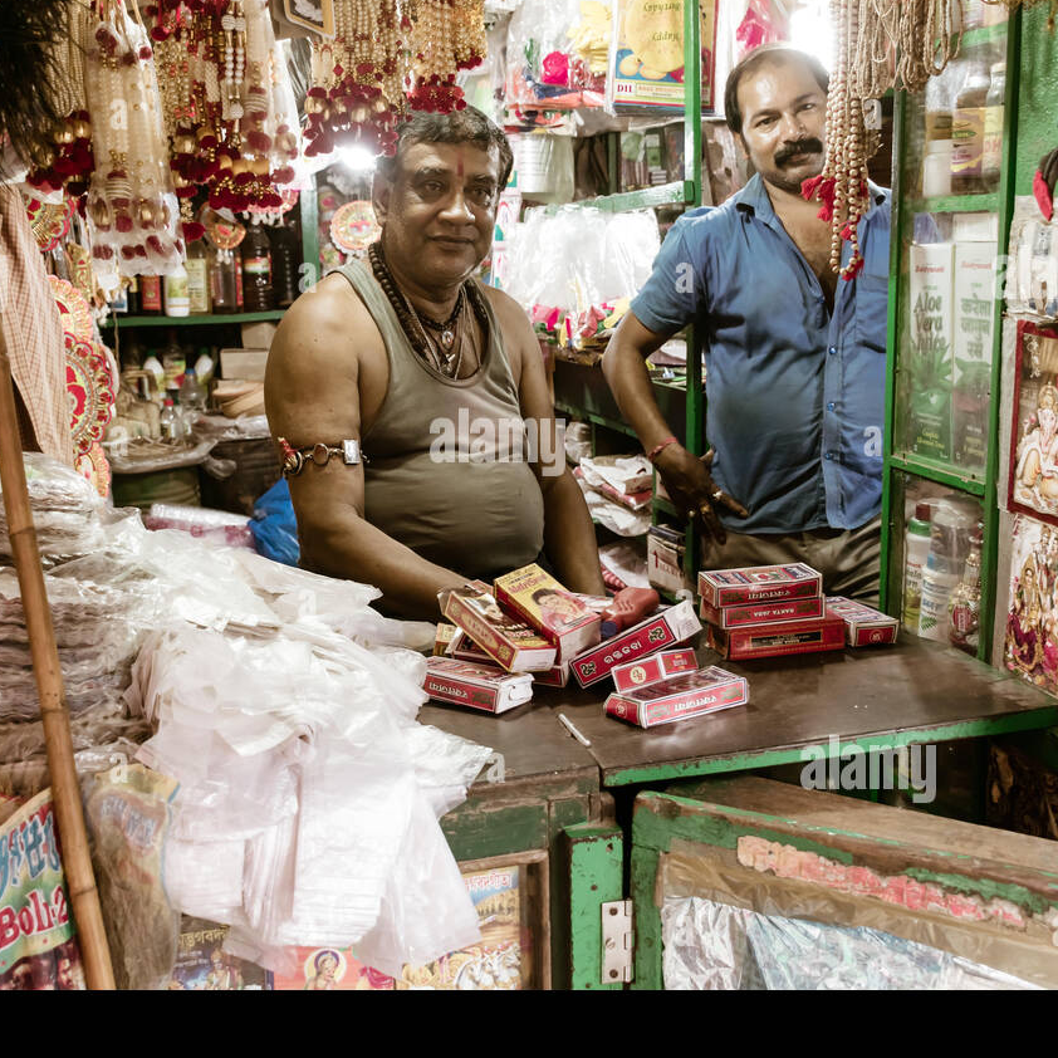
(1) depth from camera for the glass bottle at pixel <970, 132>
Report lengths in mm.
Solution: 2073 mm
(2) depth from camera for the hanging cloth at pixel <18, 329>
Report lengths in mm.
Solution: 1761 mm
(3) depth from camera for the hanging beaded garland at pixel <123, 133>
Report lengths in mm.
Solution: 1886 mm
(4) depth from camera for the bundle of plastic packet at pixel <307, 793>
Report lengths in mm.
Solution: 1531 mm
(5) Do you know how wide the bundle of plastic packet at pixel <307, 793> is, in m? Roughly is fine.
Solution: 0.33 m
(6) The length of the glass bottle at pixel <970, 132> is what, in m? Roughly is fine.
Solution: 0.19 m
